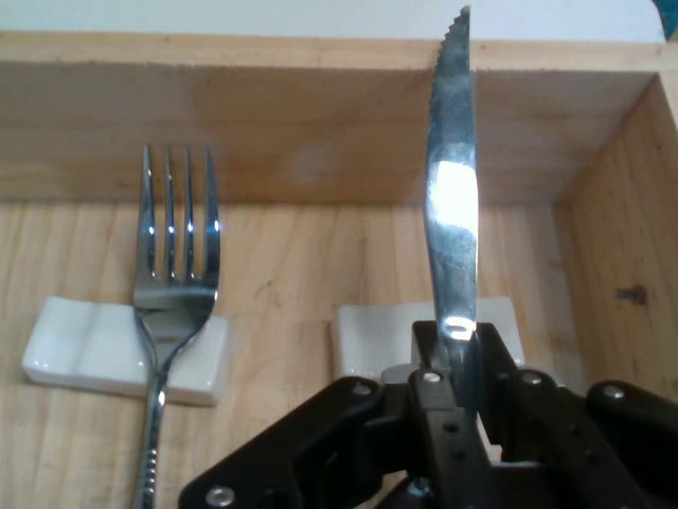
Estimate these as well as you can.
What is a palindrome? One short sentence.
A palindrome is a word or phrase that reads the same forwards and backwards.
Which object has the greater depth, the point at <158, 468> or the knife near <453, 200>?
The point at <158, 468> is further.
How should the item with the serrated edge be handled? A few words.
Keep clear of its sharp edge.
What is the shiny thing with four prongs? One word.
Fork
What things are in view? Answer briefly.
Fork, knife, two white rests, wooden box, black gripper.
